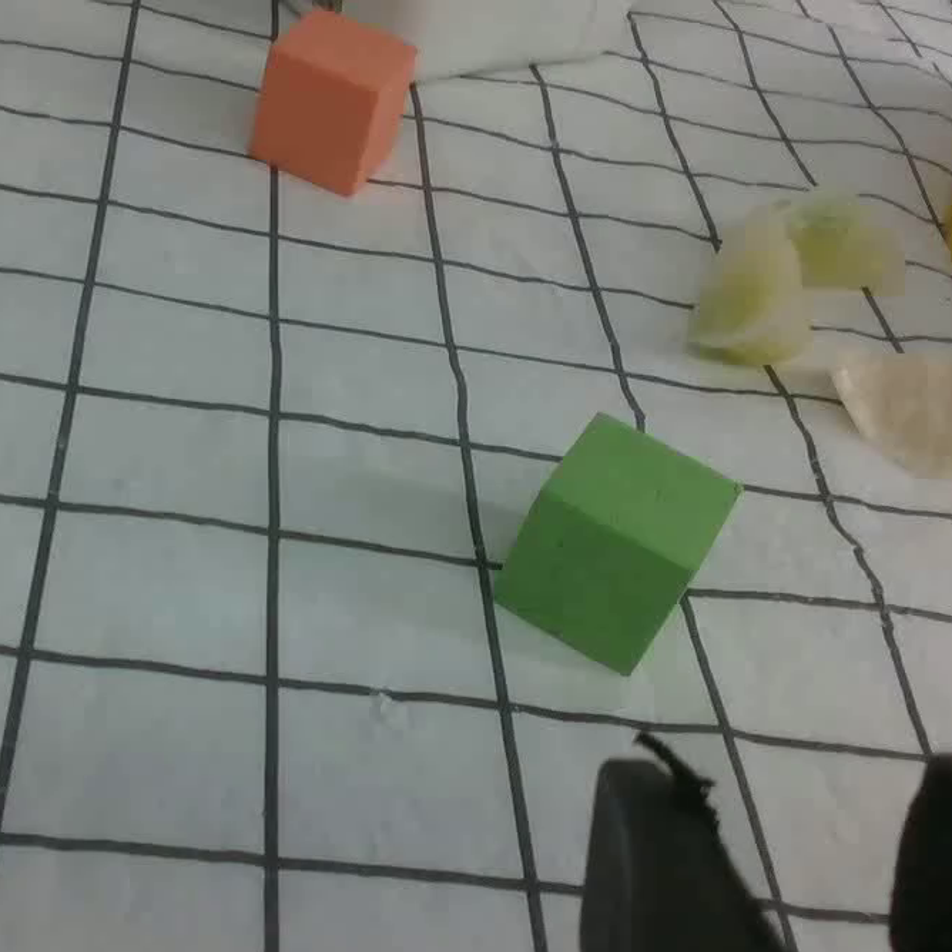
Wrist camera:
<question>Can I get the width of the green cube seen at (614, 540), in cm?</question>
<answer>3.5</answer>
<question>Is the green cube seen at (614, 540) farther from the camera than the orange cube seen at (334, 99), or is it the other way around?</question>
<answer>orange cube</answer>
